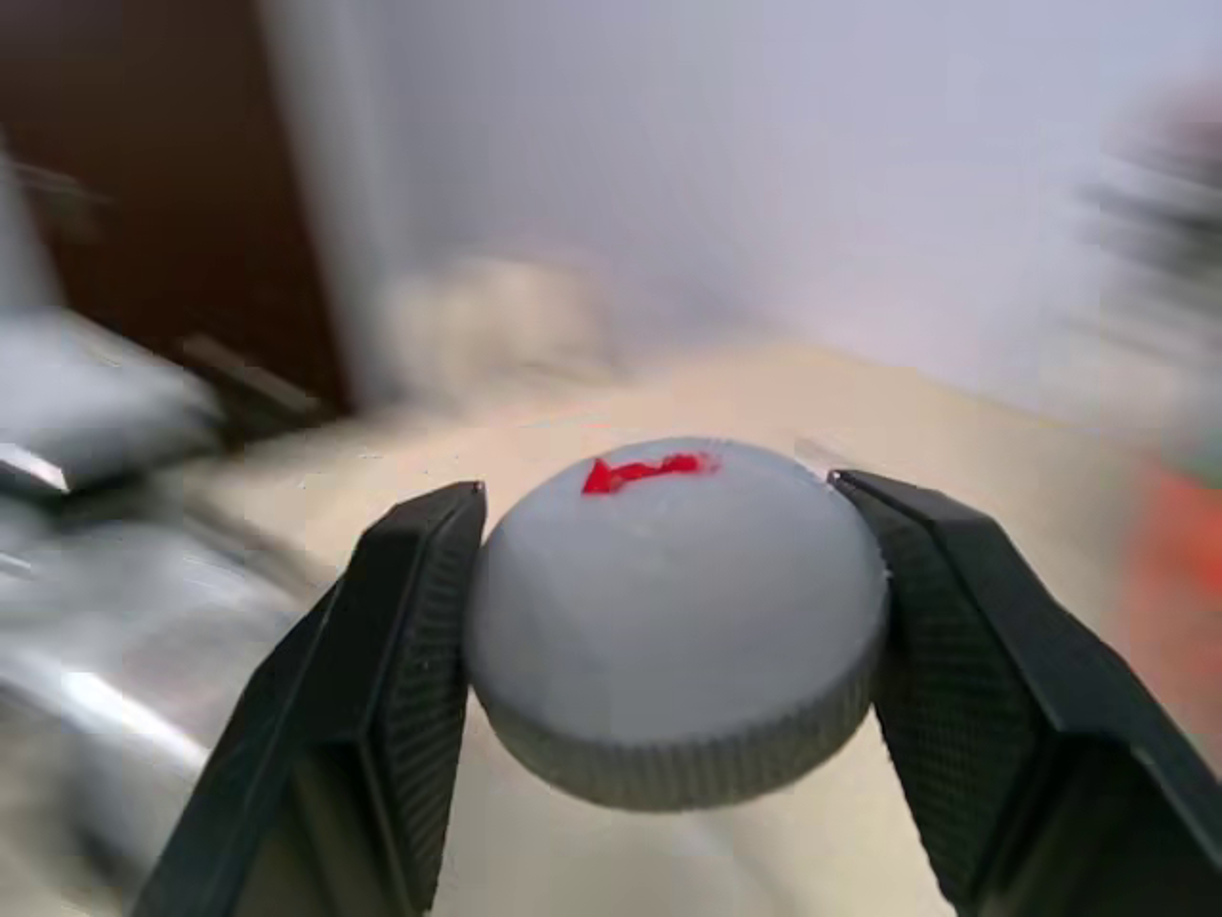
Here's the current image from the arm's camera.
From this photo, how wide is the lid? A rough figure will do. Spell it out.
four centimetres
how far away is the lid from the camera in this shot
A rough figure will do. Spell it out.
seven centimetres
